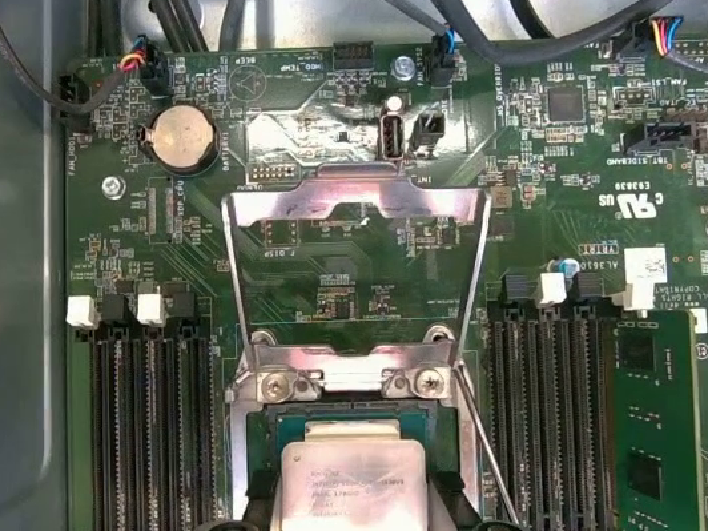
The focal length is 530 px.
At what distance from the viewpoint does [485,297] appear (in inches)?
6.60

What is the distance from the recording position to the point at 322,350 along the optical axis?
15.9 centimetres

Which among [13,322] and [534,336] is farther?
[534,336]

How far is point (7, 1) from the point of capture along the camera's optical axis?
0.470ft

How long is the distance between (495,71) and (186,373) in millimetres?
137

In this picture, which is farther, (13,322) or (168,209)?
(168,209)

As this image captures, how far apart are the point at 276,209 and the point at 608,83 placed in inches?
4.80

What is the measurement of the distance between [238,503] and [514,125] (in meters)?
0.147

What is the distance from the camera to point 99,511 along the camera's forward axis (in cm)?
15.5

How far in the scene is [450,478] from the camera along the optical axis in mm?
148

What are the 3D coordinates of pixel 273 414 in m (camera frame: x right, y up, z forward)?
(-0.024, -0.045, 0.157)

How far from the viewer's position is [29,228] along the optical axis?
15.0 centimetres

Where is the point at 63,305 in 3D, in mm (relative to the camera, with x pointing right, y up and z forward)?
(-92, -13, 161)

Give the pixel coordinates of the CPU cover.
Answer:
[353, 200]

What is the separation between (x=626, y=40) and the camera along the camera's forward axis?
17.1 cm

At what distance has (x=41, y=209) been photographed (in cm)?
15.7
